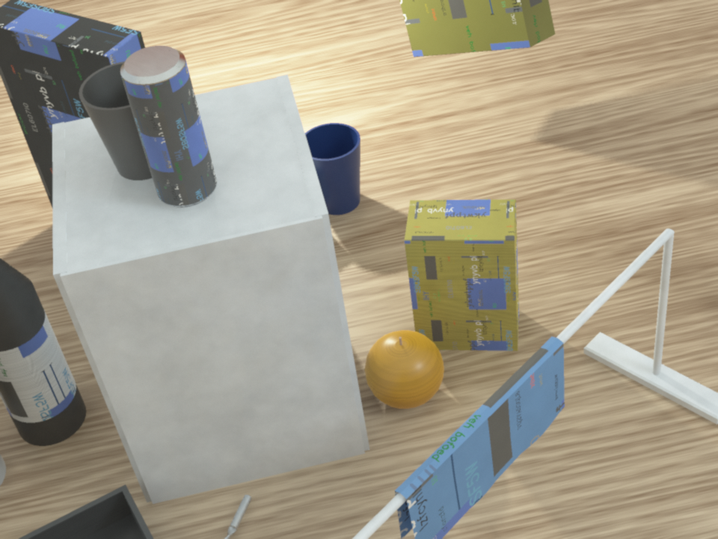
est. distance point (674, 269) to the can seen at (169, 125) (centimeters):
65.7
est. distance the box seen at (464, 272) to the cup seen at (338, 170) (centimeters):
28.3
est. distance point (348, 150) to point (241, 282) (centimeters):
49.8
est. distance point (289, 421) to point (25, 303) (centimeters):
28.2
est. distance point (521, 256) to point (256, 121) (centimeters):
42.9
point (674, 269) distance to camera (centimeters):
130.8
